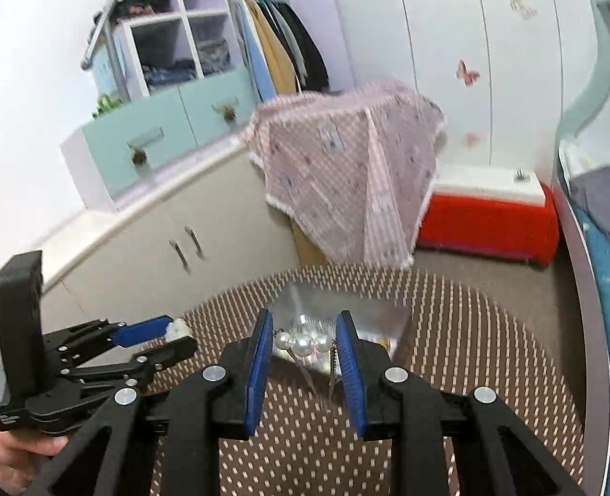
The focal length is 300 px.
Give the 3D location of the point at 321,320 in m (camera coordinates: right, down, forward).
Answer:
(0.020, 0.087, 0.351)

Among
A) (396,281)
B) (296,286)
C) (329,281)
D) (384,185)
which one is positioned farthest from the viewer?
(384,185)

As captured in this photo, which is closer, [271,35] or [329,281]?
[329,281]

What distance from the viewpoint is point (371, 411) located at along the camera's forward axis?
6.8 centimetres

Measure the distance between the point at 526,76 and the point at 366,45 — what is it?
836mm

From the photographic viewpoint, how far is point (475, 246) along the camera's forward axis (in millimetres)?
1259

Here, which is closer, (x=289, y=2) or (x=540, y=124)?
(x=540, y=124)

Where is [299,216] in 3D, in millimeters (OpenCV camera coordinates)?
(-22, -128, 1186)

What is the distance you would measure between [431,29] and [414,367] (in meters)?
1.486

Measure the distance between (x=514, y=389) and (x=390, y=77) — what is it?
59.46 inches

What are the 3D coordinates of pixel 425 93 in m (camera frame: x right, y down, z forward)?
(0.613, -0.785, 1.274)

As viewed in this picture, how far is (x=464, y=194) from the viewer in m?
1.197

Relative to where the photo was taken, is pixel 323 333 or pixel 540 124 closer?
pixel 323 333

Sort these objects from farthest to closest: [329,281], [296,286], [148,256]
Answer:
[148,256], [329,281], [296,286]

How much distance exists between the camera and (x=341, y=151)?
0.932 metres

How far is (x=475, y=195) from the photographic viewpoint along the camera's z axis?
3.833 ft

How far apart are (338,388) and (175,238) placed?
0.755 m

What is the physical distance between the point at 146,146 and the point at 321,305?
79.1 centimetres

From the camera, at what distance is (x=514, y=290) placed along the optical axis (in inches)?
43.15

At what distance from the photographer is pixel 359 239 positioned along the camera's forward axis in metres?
1.060

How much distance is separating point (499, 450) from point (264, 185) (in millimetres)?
1152

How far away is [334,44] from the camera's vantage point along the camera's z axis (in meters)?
1.265

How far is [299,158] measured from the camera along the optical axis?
1.039 metres
